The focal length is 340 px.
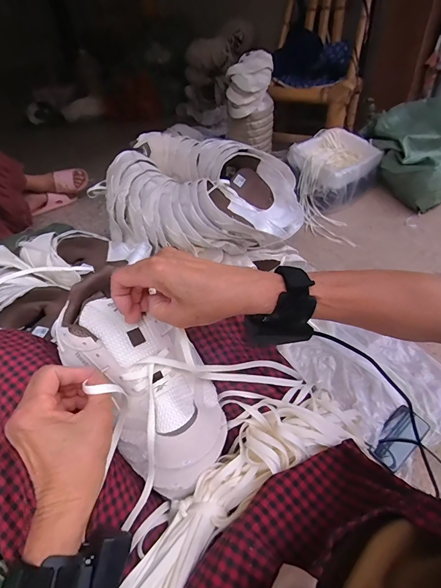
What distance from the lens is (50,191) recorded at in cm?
142.2

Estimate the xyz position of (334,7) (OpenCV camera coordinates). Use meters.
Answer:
(0.472, -1.190, 1.393)

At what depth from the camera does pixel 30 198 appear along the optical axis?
1405 mm

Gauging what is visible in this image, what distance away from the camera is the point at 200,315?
31.0 centimetres

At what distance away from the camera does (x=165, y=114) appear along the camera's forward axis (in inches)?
83.90

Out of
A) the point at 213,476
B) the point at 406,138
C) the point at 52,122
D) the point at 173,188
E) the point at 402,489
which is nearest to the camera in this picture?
the point at 402,489

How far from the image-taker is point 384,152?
1.314m

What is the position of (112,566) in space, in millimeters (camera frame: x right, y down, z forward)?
(-88, 223, 274)

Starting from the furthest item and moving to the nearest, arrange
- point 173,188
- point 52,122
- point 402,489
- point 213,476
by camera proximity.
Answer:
point 52,122
point 173,188
point 213,476
point 402,489

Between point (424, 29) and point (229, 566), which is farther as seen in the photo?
point (424, 29)

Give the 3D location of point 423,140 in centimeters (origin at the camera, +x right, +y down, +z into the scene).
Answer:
(75.1, -56.9, 124.5)

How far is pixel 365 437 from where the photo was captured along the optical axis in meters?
0.747

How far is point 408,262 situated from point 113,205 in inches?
39.74

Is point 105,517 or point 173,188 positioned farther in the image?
point 173,188

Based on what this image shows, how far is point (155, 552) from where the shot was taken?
12.55 inches

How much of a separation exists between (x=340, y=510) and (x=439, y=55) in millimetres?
1838

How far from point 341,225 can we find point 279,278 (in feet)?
3.551

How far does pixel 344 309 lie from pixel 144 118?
219.9 centimetres

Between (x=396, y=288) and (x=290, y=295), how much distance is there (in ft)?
0.337

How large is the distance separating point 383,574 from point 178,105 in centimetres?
243.2

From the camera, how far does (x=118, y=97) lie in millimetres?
2089

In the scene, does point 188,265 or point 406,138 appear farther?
point 406,138

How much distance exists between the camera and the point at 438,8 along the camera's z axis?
4.213 ft
